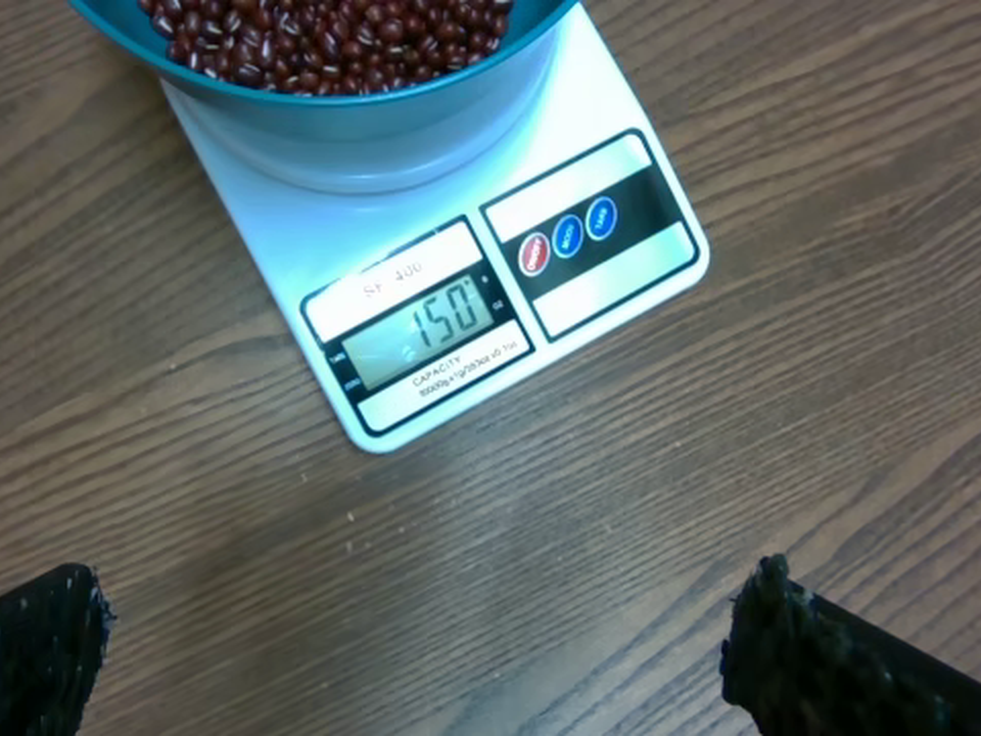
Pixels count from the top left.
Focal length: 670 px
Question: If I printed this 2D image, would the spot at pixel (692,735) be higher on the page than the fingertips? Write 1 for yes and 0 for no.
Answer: 0

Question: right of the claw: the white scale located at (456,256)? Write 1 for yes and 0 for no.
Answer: 1

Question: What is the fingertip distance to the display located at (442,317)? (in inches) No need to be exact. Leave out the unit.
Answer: 6

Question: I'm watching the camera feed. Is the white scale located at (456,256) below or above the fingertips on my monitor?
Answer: above

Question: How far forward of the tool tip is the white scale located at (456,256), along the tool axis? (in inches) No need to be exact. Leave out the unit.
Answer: 6

